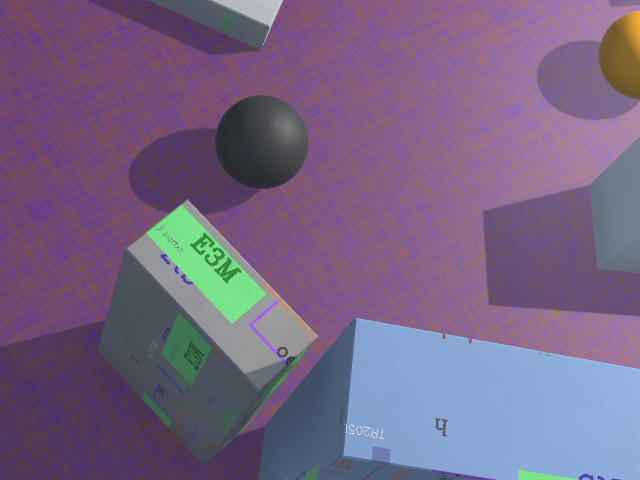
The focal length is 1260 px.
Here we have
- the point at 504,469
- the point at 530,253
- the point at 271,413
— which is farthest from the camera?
the point at 530,253

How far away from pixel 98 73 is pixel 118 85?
0.048ft

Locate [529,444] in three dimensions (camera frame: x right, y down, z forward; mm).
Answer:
(90, 88, 543)

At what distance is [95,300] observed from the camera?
73.0cm

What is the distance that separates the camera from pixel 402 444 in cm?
53.0

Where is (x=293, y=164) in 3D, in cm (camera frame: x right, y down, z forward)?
(-1.6, -4.5, 74.7)

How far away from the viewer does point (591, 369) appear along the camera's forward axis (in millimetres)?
564

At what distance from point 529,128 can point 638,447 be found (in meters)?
0.335

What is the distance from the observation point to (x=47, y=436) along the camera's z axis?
694 millimetres

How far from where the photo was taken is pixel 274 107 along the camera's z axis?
74.2 centimetres

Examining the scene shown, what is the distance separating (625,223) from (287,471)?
28.6cm

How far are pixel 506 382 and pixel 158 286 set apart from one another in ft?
0.531

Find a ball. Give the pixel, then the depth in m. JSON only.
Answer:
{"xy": [261, 142], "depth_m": 0.733}

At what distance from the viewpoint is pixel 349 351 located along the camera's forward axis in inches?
21.42

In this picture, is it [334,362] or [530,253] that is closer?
[334,362]

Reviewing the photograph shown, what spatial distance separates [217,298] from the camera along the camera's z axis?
575 mm

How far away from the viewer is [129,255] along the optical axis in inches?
22.63

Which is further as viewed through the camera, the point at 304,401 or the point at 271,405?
the point at 271,405
